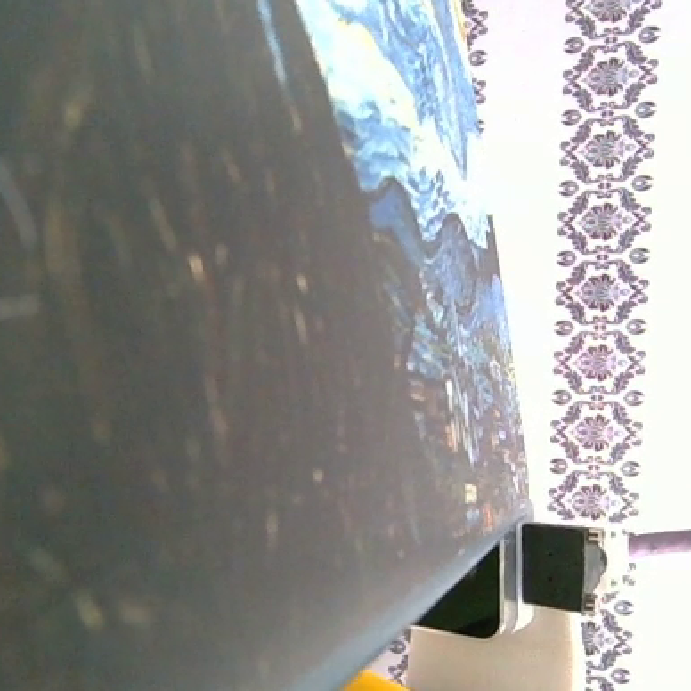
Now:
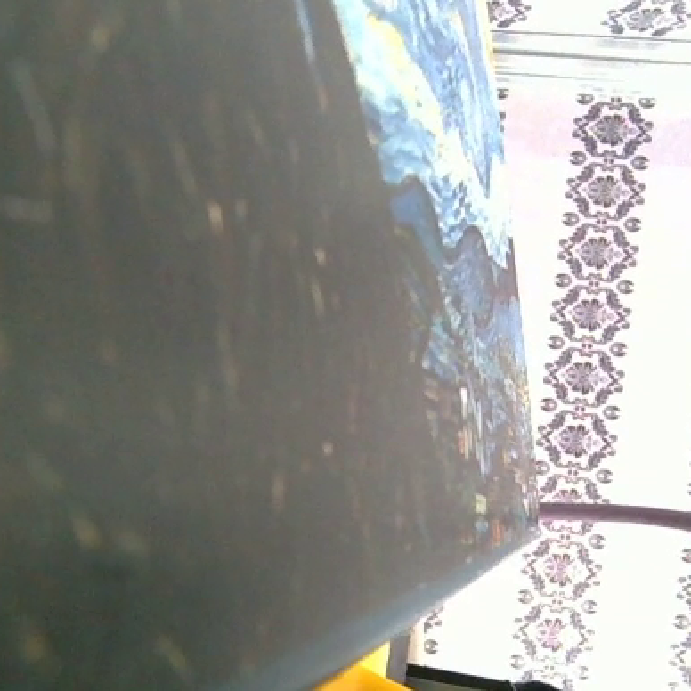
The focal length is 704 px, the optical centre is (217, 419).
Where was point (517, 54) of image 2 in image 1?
out of view
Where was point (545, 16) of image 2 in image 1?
out of view
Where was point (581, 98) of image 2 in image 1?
out of view
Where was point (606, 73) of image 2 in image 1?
out of view
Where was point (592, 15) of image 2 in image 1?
out of view
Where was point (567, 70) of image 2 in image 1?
out of view
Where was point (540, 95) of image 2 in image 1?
out of view
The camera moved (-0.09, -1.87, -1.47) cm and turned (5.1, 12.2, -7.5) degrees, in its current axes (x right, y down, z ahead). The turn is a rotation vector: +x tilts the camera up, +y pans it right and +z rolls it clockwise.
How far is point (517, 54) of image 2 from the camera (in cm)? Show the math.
Match in image 1: out of view, so can't triangulate
Depth by eye ≈ 66.7 cm
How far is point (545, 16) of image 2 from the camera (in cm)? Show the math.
Match in image 1: out of view, so can't triangulate
Depth by eye ≈ 63.5 cm
